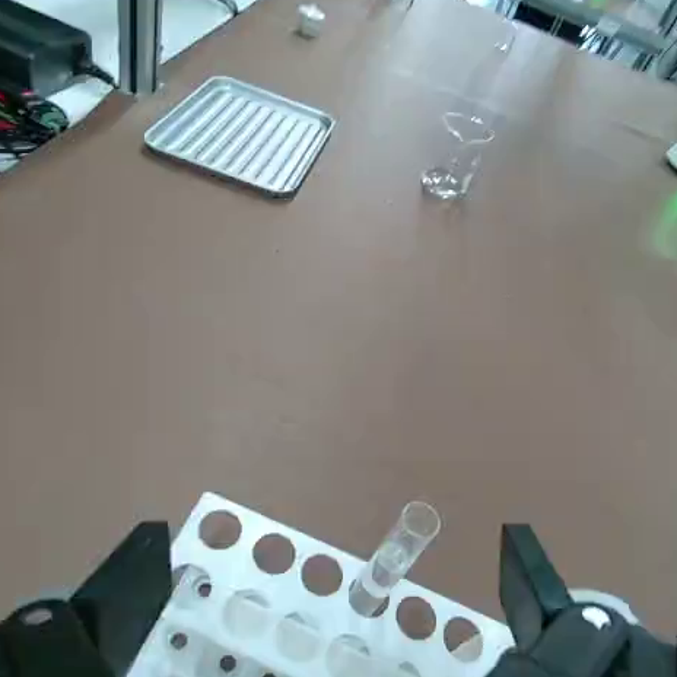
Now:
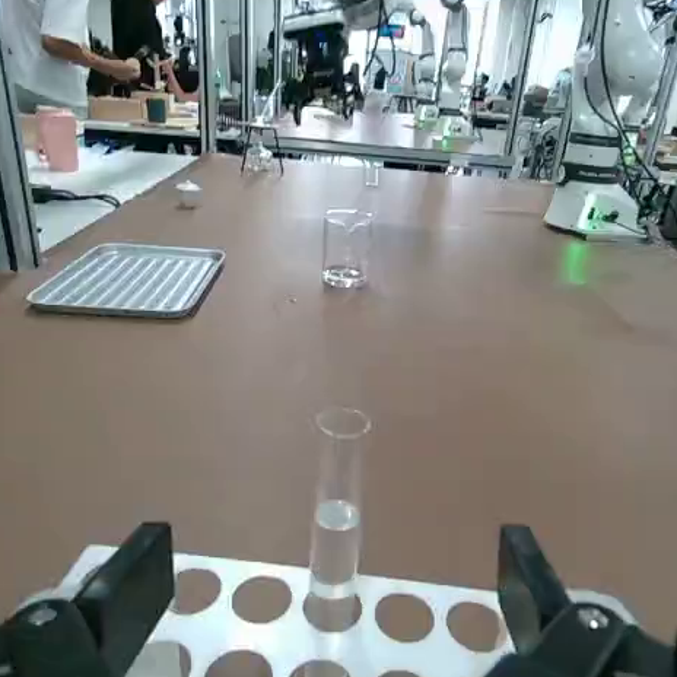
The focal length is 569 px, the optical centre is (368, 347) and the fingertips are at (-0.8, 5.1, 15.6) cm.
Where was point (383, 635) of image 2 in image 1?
[398, 628]
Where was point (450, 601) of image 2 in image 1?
[451, 615]
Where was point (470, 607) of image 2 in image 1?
[467, 622]
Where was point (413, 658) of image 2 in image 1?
[416, 653]
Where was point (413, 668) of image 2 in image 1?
[415, 662]
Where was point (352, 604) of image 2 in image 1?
[383, 600]
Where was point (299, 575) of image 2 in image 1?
[351, 563]
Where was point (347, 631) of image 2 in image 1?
[375, 618]
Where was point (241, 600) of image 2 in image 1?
[307, 571]
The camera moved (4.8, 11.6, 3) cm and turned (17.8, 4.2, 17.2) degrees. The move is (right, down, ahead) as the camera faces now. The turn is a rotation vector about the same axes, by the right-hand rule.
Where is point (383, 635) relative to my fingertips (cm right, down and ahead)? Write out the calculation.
Same point in image 1: (398, 628)
Lens distortion: small
Corrected for the turn = (398, 628) rotated by (-17.8, -4.2, -17.2) degrees = (490, 869)
Parallax in y = 869 − 635 = 234 px
Pixels from centre = 869 − 347 = 522 px
Depth = (focal length × move down − pixels from centre × move ahead) ÷ parallax = (569 × 11.6 − 522 × 3) ÷ 234 = (6600.4 − 1566) ÷ 234 = 5034.4 ÷ 234 = 21.5 cm
Right of the camera = (x − centre x) × depth ÷ focal length = (383 − 368) × 21.5 ÷ 569 = 0.6 cm
Down from the camera = (y − centre y) × depth ÷ focal length = (635 − 347) × 21.5 ÷ 569 = 10.9 cm
Offset = (right, down, depth) − fingertips = (0.6, 10.9, 21.5) − (-0.8, 5.1, 15.6) = (1.4, 5.8, 5.9) cm
Would the fingertips close on that exact spot? no
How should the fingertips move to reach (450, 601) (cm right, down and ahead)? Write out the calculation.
Same point in image 1: (451, 615)
Lens distortion: small
Corrected for the turn = (451, 615) rotated by (-17.8, -4.2, -17.2) degrees = (544, 826)
Parallax in y = 826 − 601 = 225 px
Pixels from centre = 826 − 347 = 479 px
Depth = (focal length × move down − pixels from centre × move ahead) ÷ parallax = (569 × 11.6 − 479 × 3) ÷ 225 = (6600.4 − 1437) ÷ 225 = 5163.4 ÷ 225 = 22.9 cm
Right of the camera = (x − centre x) × depth ÷ focal length = (450 − 368) × 22.9 ÷ 569 = 3.3 cm
Down from the camera = (y − centre y) × depth ÷ focal length = (601 − 347) × 22.9 ÷ 569 = 10.2 cm
Offset = (right, down, depth) − fingertips = (3.3, 10.2, 22.9) − (-0.8, 5.1, 15.6) = (4.1, 5.1, 7.3) cm
Would the fingertips close on that exact spot? no
